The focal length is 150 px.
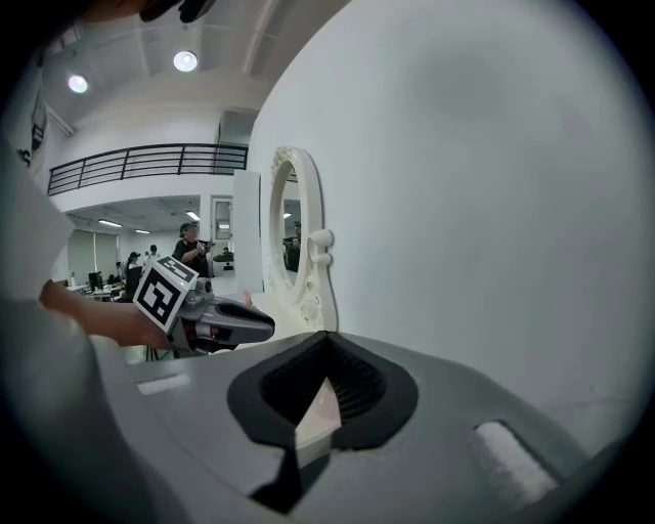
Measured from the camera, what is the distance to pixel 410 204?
0.217 m

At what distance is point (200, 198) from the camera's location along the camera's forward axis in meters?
2.515

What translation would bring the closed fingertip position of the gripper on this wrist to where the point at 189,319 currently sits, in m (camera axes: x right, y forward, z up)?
(-0.167, 0.042, -0.022)

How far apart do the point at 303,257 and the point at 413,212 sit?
315 millimetres

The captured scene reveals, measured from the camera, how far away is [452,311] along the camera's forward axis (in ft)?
0.565

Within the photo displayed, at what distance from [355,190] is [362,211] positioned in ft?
0.177

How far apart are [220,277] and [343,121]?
2399mm

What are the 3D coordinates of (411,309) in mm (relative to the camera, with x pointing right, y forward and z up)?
(136, 228, -80)

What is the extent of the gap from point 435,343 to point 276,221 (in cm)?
80.0

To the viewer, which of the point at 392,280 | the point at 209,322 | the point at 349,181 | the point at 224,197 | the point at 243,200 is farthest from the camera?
the point at 224,197

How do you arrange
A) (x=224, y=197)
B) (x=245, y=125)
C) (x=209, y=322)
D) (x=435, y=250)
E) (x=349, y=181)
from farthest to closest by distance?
1. (x=245, y=125)
2. (x=224, y=197)
3. (x=349, y=181)
4. (x=435, y=250)
5. (x=209, y=322)

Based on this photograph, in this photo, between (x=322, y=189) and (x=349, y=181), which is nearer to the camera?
(x=349, y=181)

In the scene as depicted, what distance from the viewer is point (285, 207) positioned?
719 millimetres

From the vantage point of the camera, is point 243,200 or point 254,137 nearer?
point 243,200

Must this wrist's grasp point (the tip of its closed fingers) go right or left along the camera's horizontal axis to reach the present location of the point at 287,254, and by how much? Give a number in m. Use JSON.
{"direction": "left", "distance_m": 0.194}

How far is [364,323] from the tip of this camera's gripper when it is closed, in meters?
0.248

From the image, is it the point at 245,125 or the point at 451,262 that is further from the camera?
the point at 245,125

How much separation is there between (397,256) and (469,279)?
0.378 ft

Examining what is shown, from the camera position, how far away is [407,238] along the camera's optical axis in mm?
228

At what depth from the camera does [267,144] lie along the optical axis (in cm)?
106.6

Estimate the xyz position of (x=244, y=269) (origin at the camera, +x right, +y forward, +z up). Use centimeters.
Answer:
(-73.5, 125.0, -8.1)

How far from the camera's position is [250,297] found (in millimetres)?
834

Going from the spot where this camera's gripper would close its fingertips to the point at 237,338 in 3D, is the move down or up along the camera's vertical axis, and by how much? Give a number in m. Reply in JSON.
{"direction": "down", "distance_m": 0.050}

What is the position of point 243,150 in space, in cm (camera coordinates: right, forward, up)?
(-202.9, 295.1, 260.3)

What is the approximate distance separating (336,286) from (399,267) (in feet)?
0.646

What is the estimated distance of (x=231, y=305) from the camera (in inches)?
8.80

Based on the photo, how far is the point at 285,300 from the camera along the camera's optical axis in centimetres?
68.6
